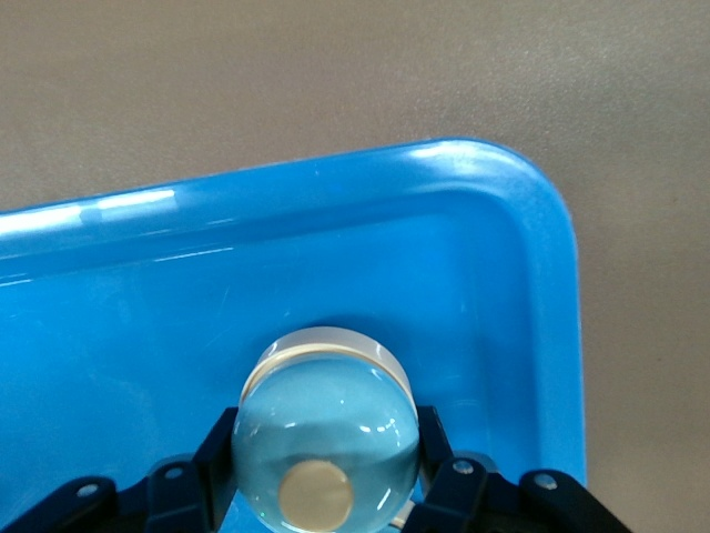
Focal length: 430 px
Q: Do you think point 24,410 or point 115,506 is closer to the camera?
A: point 115,506
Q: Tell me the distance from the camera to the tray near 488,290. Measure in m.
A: approximately 0.148 meters
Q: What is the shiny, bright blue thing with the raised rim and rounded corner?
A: A tray.
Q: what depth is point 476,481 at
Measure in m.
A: approximately 0.107 meters
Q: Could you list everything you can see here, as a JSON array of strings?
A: ["blue tray", "clear rounded object with a pale rim and a pale disc", "black gripper fingers", "brownish-grey surface"]
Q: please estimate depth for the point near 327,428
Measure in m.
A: approximately 0.116 meters
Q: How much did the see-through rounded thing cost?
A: Can't tell from the photo.
